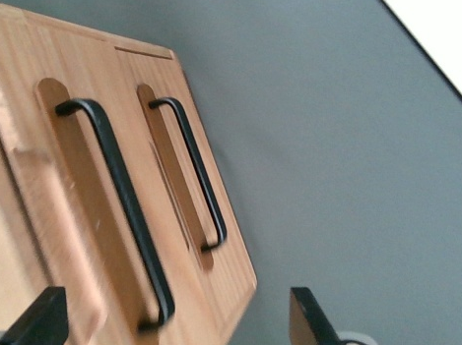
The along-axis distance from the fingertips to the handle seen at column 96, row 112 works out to 11 cm.
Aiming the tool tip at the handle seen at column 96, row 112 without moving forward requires 6 cm to the left and 7 cm up.
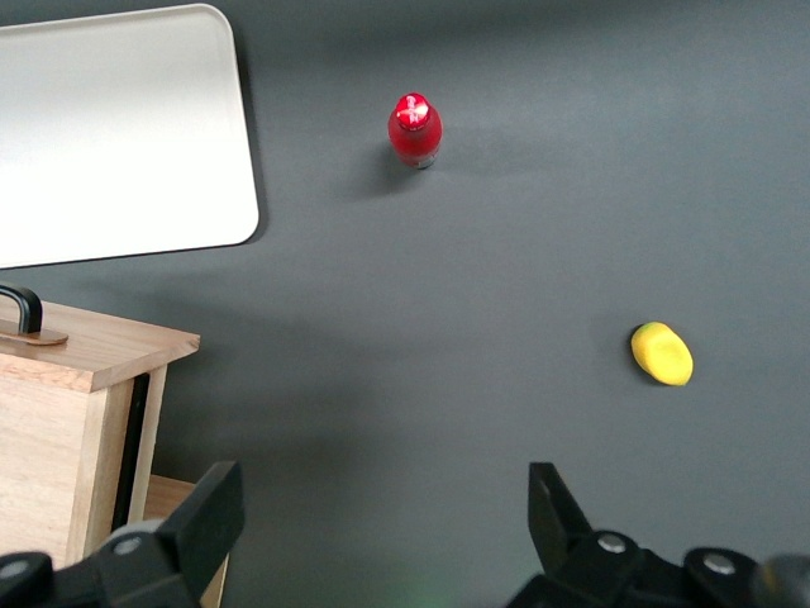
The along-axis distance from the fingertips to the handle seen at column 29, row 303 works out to 20 cm.
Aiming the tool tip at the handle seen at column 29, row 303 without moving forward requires 27 cm to the left and 3 cm up.
